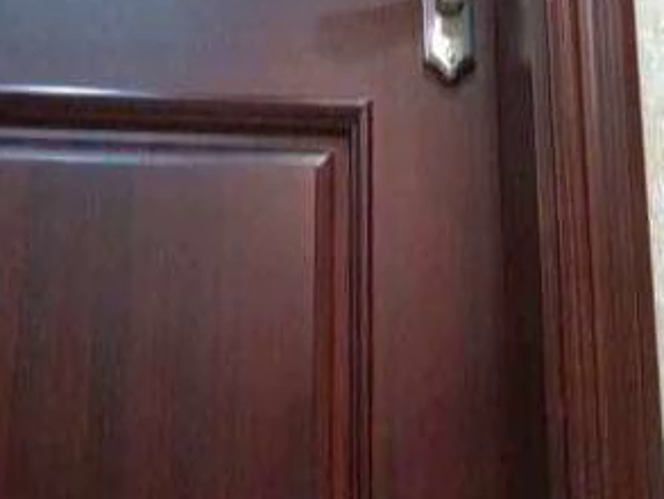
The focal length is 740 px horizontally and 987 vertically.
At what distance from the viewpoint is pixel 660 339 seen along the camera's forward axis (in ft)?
1.670

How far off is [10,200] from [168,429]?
18.8 cm

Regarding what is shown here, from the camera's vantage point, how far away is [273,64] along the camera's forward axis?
654 millimetres

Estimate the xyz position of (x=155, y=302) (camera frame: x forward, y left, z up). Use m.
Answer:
(0.609, 0.139, -0.033)

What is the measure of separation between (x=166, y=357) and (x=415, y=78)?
0.904 ft

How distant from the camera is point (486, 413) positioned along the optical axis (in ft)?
1.951

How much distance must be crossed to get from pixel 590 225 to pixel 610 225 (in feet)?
0.046

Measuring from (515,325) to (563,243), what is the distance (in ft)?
0.264

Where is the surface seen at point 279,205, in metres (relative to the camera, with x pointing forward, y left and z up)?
(0.630, 0.042, 0.026)

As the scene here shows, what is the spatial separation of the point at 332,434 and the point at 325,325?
0.067 meters

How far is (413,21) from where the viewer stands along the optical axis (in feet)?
2.192

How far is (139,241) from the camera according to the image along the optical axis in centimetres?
61.9

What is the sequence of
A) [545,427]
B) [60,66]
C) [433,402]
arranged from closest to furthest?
1. [545,427]
2. [433,402]
3. [60,66]

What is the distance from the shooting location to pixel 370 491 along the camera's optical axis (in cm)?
58.2

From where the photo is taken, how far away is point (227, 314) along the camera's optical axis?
60.9cm

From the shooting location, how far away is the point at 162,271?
61.4 cm

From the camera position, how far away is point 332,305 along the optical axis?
613 mm

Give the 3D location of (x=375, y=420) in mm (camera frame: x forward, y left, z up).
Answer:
(593, -36, -104)

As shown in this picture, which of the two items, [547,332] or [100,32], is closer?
[547,332]

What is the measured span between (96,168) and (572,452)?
1.347ft

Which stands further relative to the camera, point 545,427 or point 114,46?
point 114,46

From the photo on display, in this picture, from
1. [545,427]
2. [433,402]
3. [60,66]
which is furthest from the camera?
[60,66]

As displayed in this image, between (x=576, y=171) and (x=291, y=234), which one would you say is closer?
(x=576, y=171)
